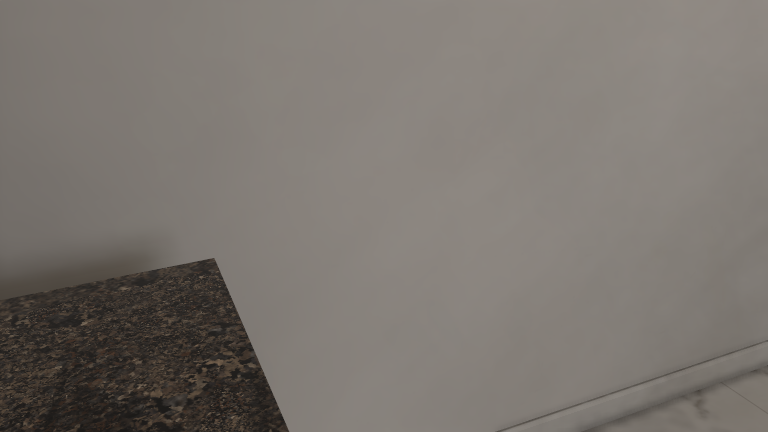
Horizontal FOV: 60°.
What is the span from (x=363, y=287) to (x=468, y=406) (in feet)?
1.748

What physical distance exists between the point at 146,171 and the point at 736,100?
1.564m

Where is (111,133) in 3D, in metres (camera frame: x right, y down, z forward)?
(-0.508, -0.154, 1.234)

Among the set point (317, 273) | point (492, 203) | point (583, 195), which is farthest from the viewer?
point (583, 195)

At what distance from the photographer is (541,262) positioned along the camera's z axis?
1766 millimetres

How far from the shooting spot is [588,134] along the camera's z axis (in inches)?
66.12

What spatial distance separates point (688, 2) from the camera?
65.38 inches

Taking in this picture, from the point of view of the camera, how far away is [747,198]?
6.576 feet

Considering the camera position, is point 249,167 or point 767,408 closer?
point 249,167

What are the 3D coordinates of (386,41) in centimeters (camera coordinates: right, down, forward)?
(0.5, -36.4, 138.4)

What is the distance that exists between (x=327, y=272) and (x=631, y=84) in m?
0.901

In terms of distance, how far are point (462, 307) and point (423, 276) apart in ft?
0.526

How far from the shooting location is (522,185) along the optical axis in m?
1.653

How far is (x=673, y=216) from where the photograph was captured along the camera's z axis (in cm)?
190.4

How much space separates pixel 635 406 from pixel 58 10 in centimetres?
193.2

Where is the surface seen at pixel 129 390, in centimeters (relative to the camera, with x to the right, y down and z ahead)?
(-32.1, 22.0, 83.5)

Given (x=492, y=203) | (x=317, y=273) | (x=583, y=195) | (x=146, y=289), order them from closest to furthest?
(x=146, y=289)
(x=317, y=273)
(x=492, y=203)
(x=583, y=195)

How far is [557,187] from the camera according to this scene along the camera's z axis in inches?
66.89

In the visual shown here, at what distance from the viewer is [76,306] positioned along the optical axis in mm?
1038

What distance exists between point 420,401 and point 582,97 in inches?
34.97

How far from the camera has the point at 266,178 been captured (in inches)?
54.47

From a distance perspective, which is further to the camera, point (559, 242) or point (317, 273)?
point (559, 242)

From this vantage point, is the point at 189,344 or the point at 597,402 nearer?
the point at 189,344
